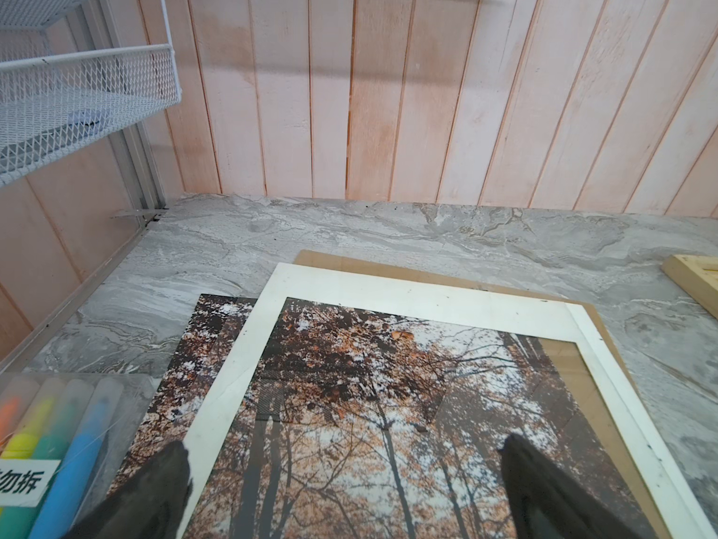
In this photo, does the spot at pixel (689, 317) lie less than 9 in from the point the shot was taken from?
No.
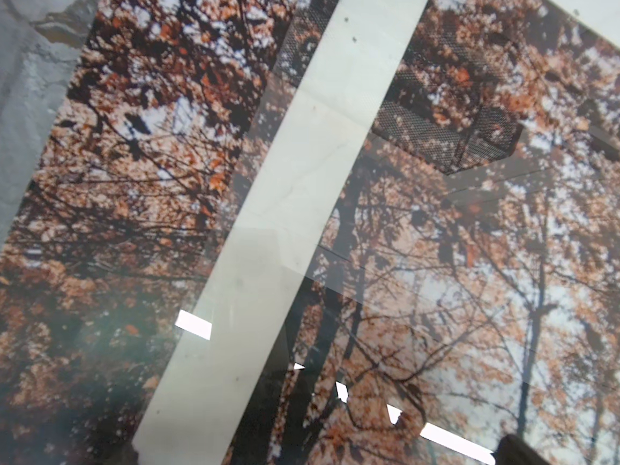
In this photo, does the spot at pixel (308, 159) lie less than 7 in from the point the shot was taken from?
Yes.
